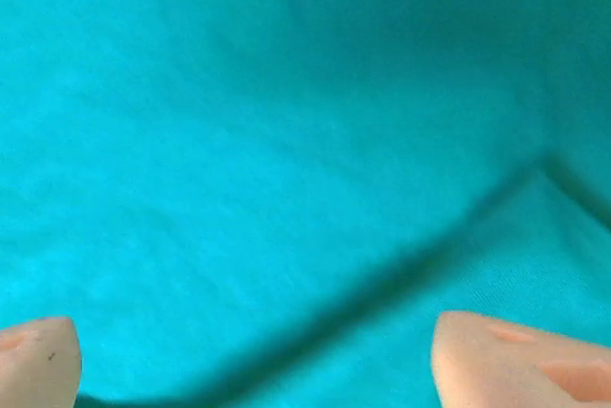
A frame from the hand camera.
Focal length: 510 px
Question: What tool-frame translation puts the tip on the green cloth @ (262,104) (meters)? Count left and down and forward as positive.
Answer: -0.004, -0.007, 0.103

